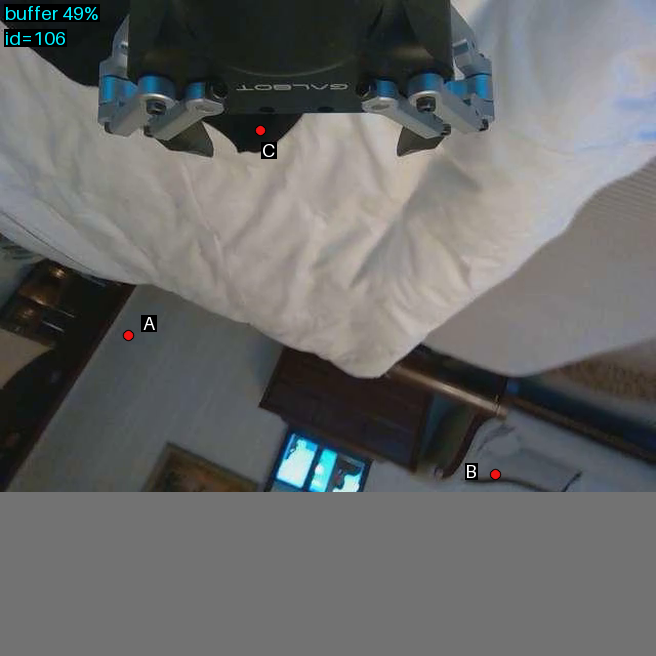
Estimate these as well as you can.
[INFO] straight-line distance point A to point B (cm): 319
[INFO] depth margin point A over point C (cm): 310
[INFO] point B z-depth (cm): 303
